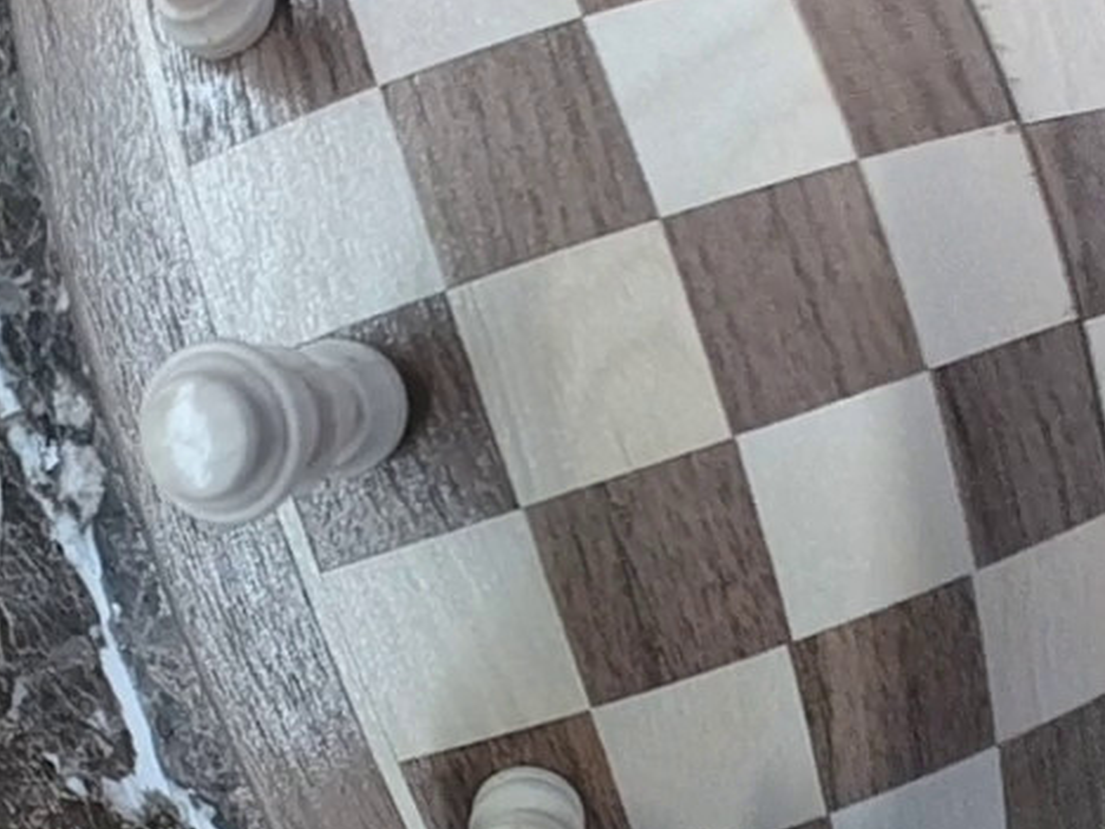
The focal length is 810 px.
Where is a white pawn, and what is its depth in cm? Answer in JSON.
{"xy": [246, 428], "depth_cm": 6.0}
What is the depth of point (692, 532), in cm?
10.7
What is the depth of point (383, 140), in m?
0.102
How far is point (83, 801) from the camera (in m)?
0.144
